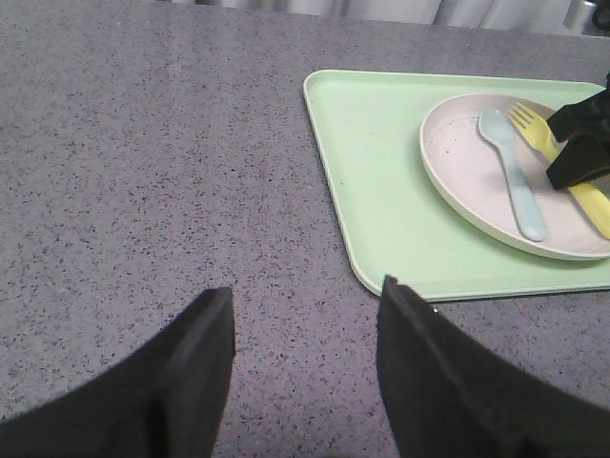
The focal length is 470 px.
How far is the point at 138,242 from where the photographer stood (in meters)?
0.318

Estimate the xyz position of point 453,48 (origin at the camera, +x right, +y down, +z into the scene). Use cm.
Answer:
(18.4, -19.9, 58.7)

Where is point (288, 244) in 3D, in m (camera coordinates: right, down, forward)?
(-0.013, 0.027, 0.338)

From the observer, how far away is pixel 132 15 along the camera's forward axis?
509 millimetres

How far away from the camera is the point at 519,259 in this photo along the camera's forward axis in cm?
36.4

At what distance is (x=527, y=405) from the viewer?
0.224ft

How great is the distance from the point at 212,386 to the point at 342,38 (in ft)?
1.703

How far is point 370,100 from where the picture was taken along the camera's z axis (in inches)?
18.63

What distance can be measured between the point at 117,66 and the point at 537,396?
0.459m

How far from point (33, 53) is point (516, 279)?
0.460 m

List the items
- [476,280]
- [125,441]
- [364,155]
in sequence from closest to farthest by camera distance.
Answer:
[125,441] → [476,280] → [364,155]

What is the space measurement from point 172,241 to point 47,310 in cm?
8.5

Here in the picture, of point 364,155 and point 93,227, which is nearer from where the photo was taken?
point 93,227

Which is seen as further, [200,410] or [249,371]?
[249,371]

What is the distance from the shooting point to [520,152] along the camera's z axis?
0.448 m

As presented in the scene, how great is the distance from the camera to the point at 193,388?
87 millimetres

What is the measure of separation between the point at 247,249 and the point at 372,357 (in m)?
0.111

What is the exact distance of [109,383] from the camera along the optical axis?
0.244 ft

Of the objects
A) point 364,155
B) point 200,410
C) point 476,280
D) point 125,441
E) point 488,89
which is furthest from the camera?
point 488,89

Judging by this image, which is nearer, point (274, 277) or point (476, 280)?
point (274, 277)

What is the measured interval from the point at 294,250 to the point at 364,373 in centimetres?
9.7

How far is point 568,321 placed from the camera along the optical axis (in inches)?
13.24

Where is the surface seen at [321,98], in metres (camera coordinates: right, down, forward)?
(0.016, -0.108, 0.462)
